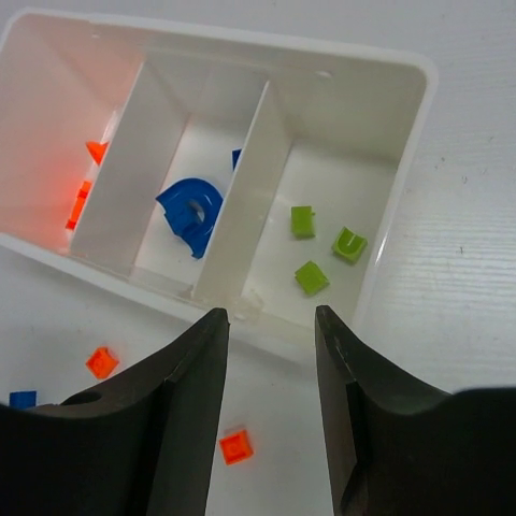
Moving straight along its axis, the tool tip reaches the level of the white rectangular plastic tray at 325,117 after 14 cm.
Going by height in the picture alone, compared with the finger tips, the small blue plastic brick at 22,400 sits lower.
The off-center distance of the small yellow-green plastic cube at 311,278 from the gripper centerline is 2 cm right.
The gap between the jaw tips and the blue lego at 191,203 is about 16 cm.
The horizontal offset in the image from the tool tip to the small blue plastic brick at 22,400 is 19 cm left.
